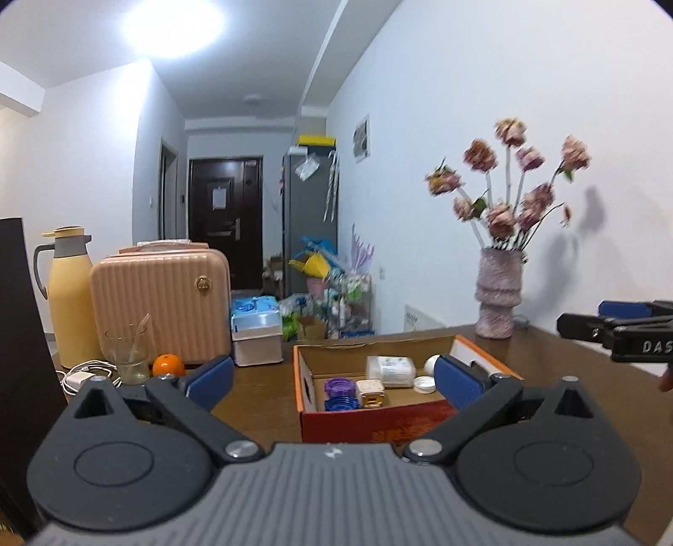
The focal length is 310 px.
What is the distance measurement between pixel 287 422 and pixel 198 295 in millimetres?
296

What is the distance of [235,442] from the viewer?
0.061 metres

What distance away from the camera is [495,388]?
85 millimetres

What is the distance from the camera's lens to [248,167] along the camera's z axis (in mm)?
4512

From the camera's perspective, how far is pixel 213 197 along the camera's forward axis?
4451mm

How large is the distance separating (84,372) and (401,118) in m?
1.908

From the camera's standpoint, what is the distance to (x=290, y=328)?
2665 millimetres

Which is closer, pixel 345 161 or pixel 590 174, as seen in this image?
pixel 590 174

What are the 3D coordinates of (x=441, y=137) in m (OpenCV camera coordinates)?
(0.501, -0.673, 1.310)

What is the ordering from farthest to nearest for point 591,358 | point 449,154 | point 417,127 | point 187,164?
point 187,164 > point 417,127 > point 449,154 > point 591,358

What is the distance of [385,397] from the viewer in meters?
0.501

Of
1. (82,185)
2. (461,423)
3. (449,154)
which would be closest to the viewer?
(461,423)

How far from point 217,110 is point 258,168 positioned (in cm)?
117.0

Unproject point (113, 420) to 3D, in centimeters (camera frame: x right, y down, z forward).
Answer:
(-5.5, 3.5, 5.7)

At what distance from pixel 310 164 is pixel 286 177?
0.284m

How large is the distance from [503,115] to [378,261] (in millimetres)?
1411

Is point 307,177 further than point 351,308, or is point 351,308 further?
point 307,177

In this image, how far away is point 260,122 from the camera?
4.181 m

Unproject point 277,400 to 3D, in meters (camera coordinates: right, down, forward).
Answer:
(-0.097, 0.202, 0.496)

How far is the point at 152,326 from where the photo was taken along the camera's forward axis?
1.774ft

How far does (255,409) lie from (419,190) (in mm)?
1422

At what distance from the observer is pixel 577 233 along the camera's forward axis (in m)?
0.672

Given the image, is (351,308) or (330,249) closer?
(351,308)
